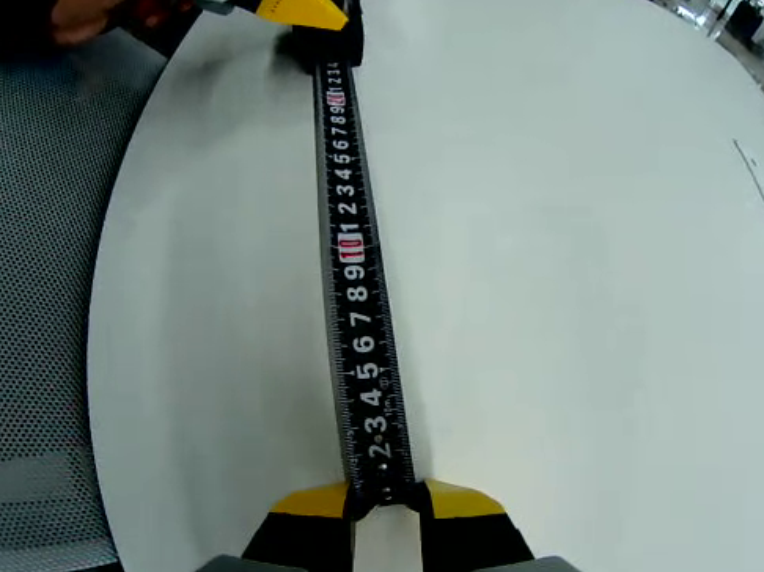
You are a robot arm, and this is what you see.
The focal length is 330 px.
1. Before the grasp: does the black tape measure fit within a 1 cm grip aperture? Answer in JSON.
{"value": false}
